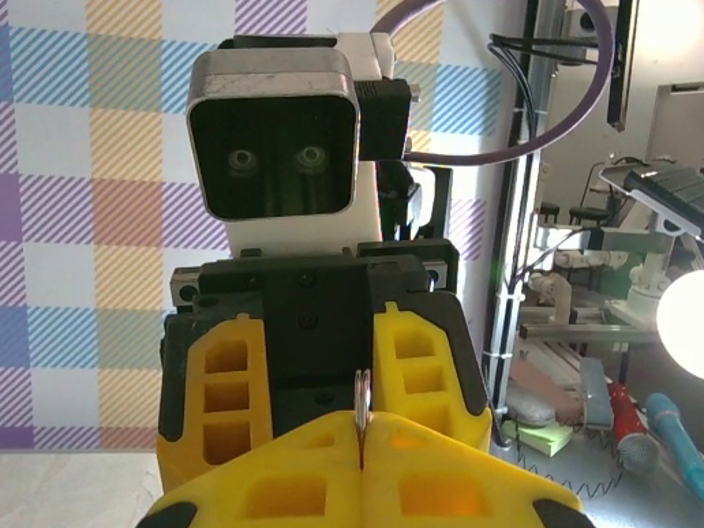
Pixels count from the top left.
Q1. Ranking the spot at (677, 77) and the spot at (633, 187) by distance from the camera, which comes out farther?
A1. The spot at (677, 77).

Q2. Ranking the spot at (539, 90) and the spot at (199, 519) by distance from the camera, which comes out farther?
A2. The spot at (539, 90).

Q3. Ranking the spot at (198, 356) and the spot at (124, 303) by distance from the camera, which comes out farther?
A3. The spot at (124, 303).

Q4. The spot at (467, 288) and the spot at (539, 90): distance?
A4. ~28.6cm.

